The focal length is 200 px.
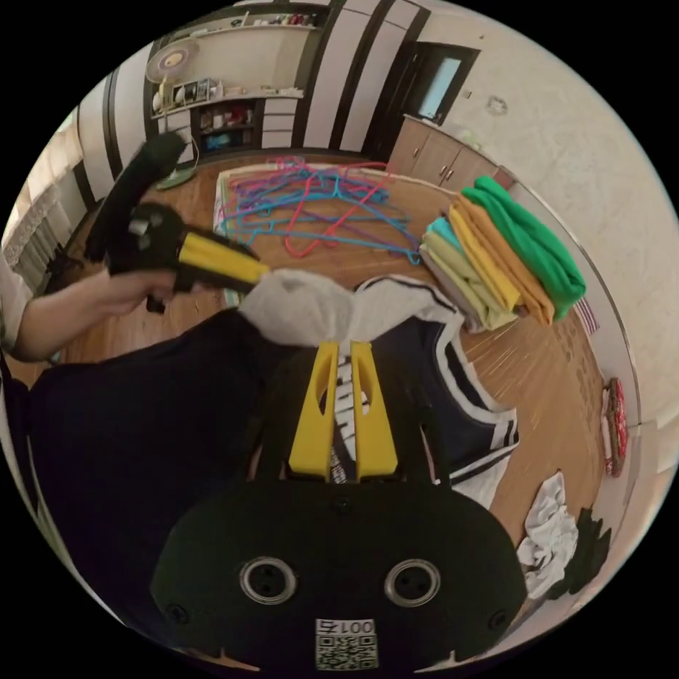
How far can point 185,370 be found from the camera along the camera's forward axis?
0.199 meters

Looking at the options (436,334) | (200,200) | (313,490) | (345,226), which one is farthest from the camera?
(200,200)

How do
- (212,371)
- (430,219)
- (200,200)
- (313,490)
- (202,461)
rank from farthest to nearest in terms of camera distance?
(200,200) → (430,219) → (212,371) → (202,461) → (313,490)

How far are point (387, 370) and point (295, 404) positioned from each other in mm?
45

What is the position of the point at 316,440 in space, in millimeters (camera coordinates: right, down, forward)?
(-8, 35, 65)

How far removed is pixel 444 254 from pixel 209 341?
45.7cm

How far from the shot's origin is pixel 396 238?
45.5cm

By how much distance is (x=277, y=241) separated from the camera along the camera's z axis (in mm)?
360

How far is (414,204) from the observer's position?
1.982 ft

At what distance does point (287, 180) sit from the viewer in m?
0.446

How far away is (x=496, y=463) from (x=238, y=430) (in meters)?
0.390

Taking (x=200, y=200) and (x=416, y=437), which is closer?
(x=416, y=437)

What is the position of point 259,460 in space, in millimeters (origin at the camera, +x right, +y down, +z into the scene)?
(-27, 40, 57)

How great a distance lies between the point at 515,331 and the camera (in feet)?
1.460

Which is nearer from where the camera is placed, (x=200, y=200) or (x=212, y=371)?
(x=212, y=371)

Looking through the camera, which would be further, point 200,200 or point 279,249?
point 200,200

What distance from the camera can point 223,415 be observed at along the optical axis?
19.4cm

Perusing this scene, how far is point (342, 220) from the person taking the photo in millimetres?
393

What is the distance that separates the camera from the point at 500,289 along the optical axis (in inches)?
10.75

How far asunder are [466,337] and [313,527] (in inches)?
16.90

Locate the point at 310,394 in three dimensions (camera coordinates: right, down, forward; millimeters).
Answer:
(-12, 23, 82)

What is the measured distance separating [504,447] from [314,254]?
19.67 inches

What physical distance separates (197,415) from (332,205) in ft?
1.741
